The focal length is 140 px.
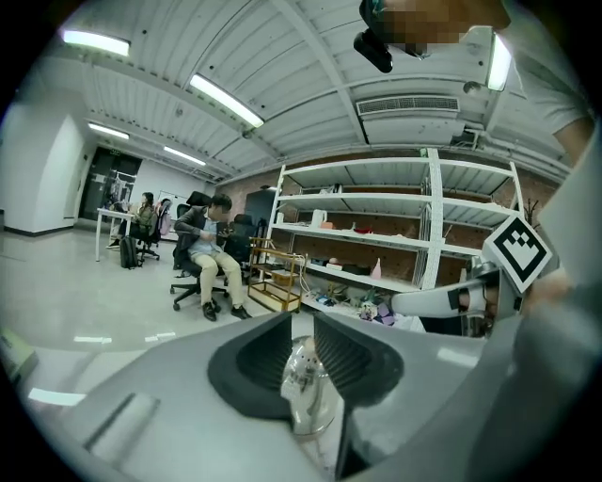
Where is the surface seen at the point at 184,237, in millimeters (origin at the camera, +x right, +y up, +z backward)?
(-1052, 48, -1053)

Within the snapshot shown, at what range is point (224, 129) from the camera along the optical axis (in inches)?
85.40

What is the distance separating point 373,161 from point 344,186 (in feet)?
2.52

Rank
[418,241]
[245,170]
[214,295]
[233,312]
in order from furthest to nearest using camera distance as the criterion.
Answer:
[245,170], [214,295], [233,312], [418,241]

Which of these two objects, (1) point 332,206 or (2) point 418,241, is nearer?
(2) point 418,241

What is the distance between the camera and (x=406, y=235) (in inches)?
60.25

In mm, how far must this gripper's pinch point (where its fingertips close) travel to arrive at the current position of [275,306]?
1460

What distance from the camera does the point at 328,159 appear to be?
2.29m

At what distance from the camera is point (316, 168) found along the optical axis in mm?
1672

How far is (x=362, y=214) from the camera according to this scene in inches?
73.28

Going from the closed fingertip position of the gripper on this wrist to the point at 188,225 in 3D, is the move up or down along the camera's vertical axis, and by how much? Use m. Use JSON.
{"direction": "up", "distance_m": 0.204}

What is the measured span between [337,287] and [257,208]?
190.8cm

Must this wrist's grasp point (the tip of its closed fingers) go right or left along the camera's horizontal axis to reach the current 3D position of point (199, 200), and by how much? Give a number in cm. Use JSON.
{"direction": "left", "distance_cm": 117.4}

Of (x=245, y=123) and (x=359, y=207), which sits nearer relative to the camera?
(x=359, y=207)

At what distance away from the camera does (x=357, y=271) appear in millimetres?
1333

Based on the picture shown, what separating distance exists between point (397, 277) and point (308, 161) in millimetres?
2482

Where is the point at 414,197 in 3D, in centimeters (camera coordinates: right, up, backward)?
(97.6, 40.3, -103.3)

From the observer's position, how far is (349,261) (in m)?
1.93

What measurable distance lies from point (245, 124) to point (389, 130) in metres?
2.40

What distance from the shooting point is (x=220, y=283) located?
6.091 ft

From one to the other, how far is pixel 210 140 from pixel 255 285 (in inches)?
133.29

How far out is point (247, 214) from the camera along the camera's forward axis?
2.65 metres

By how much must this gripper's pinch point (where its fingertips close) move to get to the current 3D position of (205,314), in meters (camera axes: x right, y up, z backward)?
(-0.840, -0.560, -0.890)

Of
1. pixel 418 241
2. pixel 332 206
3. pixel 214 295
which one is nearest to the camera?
pixel 418 241

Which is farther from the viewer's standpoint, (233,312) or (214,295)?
(214,295)

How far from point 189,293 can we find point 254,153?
3286 mm

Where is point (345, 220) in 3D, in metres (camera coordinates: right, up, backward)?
(0.612, 0.321, -1.986)
